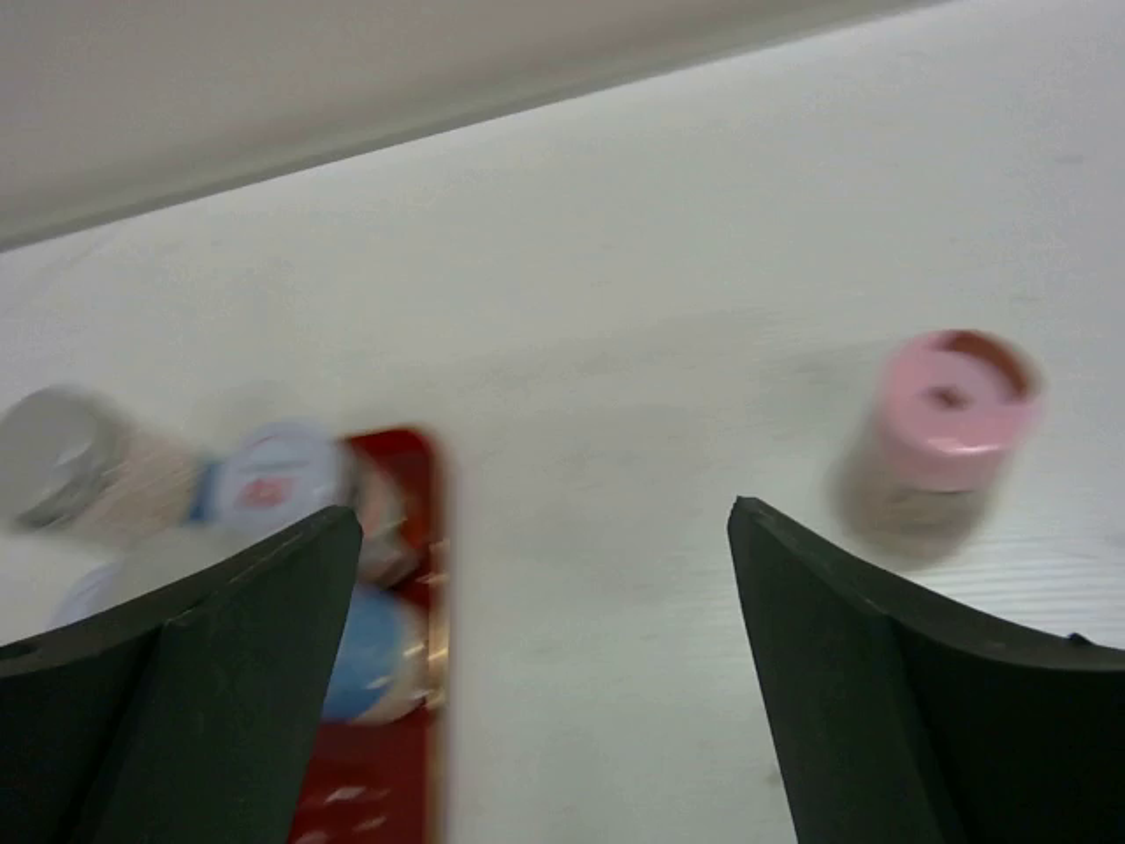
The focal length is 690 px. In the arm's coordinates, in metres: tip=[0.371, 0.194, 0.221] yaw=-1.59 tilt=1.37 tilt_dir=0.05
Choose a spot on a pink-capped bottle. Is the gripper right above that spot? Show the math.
Pink-capped bottle: pixel (955, 408)
Going straight down, the gripper lands at: (690, 663)
Gap right in the picture: about 0.110 m
Gap up in the picture: about 0.058 m
Picture right, in the arm's axes = (cos(yaw), sin(yaw)) = (cos(-1.59), sin(-1.59)) = (-0.019, -1.000)
Picture up, in the arm's axes = (-sin(yaw), cos(yaw)) = (1.000, -0.019)
Move = gap right * picture right + gap up * picture up = 0.110 * (-0.019, -1.000) + 0.058 * (1.000, -0.019) = (0.056, -0.111) m
New position = tip + move = (0.371, 0.194) + (0.056, -0.111) = (0.427, 0.083) m
Length of the move = sqrt(0.056^2 + (-0.111)^2) = 0.124 m
Lined up (within 0.02 m)? 0.124 >= 0.02, so no
